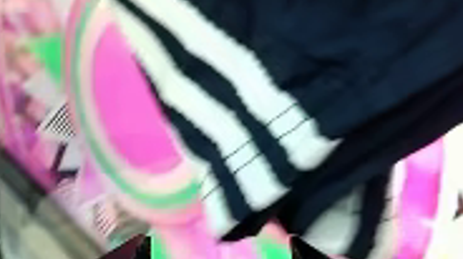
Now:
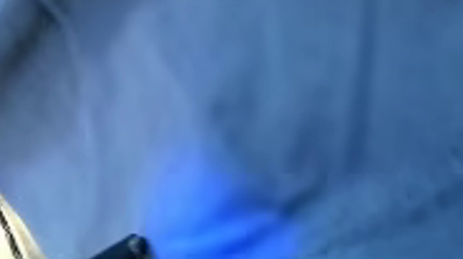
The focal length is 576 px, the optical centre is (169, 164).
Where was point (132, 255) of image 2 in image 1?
on the gripper
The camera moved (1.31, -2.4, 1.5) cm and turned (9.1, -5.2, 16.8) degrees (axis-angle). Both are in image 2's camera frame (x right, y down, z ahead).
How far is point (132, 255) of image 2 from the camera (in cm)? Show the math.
In image 1: it moves with the camera, so can't triangulate
Depth ~ 15.0 cm
